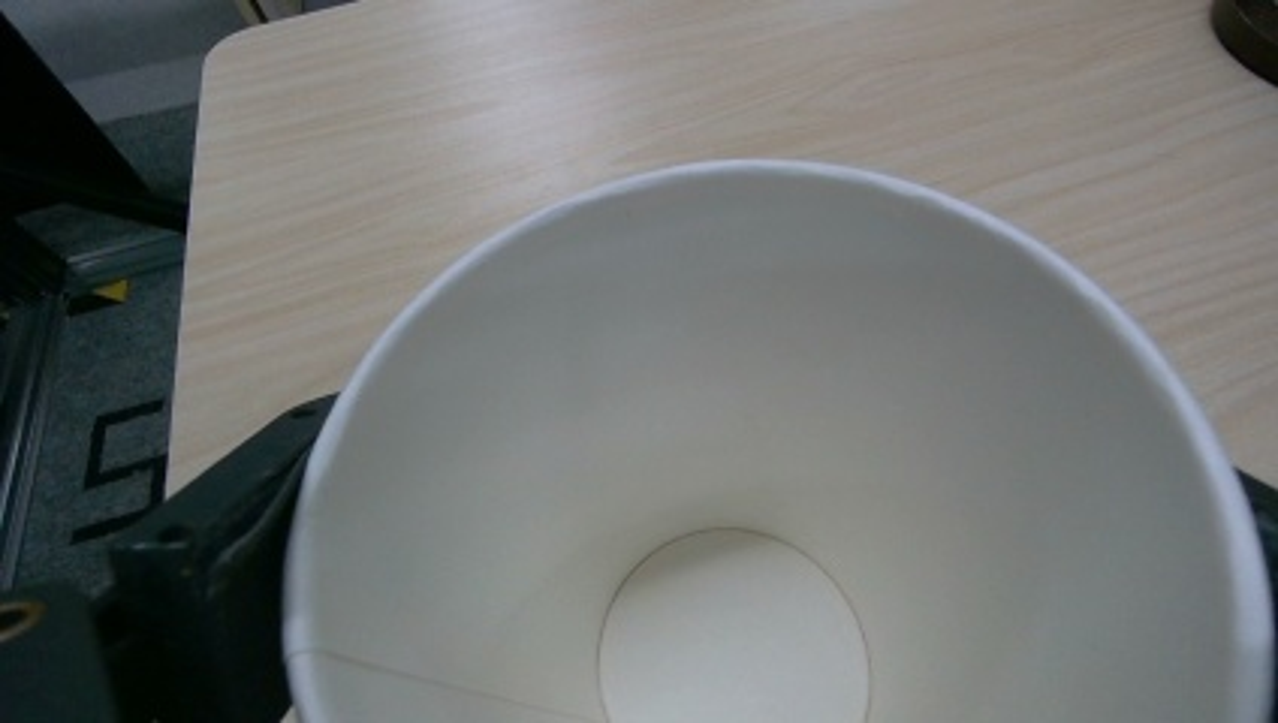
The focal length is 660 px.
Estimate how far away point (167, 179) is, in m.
1.144
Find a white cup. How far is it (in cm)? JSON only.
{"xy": [770, 462], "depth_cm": 11.5}
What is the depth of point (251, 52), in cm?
30.1
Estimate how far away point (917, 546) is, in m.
0.097
